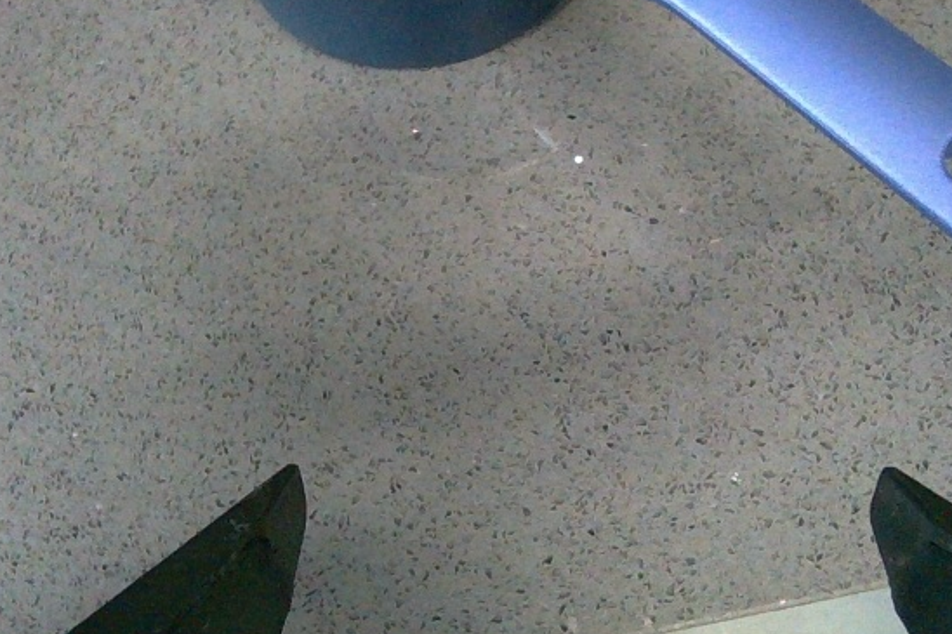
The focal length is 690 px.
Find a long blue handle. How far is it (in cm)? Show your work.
Pixel: (860, 79)
Edge pixels: (794, 107), (861, 4)
Span in the image = √((861 - 794)² + (107 - 4)²) = 123 px
Physical span ≈ 3.0 cm
Depth = focal length · physical span / span in the image = 690 · 3.0 / 123 = 16.8 cm
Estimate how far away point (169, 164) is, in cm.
28.4
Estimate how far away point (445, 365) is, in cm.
25.4
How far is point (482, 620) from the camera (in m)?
0.23
